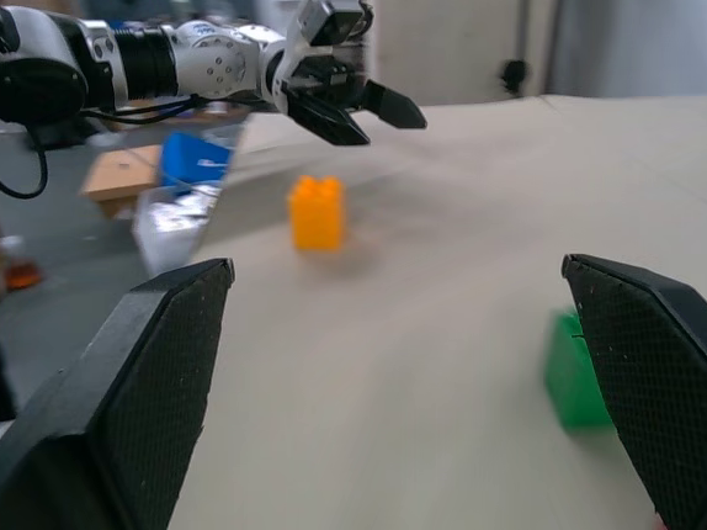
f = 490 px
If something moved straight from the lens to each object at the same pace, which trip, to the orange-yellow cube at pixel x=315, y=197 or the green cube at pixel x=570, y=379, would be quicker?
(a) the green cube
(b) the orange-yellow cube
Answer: a
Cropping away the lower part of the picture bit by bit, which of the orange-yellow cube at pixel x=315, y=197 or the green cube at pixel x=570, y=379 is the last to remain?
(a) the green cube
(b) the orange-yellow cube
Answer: b
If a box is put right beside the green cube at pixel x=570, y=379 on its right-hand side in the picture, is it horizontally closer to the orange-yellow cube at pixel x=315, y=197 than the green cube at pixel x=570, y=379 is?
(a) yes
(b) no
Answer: b
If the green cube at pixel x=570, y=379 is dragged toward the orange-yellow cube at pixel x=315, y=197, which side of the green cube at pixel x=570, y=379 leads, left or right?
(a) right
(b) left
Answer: b
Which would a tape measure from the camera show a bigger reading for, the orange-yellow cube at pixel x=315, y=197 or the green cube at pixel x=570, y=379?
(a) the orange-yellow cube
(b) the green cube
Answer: a
